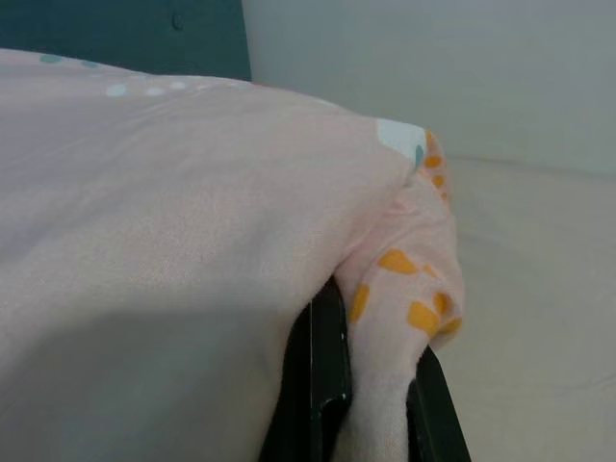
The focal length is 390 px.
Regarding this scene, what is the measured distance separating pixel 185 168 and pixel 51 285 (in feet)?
0.129

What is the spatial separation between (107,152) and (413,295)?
93mm

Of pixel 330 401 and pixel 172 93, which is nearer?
pixel 330 401

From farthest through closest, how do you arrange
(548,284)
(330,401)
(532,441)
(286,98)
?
(548,284) → (532,441) → (286,98) → (330,401)

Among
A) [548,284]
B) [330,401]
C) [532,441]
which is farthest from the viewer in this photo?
[548,284]

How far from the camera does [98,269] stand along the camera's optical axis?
76 millimetres

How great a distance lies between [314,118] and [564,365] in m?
0.241

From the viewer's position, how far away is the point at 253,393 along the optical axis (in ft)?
0.220

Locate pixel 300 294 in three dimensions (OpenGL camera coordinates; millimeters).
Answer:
(-2, -13, -74)

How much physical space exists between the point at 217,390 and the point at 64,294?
0.035 metres

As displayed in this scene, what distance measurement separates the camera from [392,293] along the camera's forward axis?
0.249 feet

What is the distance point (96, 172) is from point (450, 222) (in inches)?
3.77

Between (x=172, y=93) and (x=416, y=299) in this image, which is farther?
(x=172, y=93)

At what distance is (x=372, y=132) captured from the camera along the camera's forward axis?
110 mm

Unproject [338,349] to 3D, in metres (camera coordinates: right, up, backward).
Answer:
(0.004, -0.021, -0.068)

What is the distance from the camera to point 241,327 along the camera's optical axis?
0.231 ft

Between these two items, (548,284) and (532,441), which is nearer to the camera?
(532,441)

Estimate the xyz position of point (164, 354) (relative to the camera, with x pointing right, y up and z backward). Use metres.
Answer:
(-0.026, -0.022, -0.068)

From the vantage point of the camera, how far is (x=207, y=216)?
8.2 centimetres

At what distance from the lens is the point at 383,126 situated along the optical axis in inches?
4.42

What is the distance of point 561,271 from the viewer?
1.027 ft

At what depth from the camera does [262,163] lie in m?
0.098

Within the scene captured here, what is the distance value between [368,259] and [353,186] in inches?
0.70
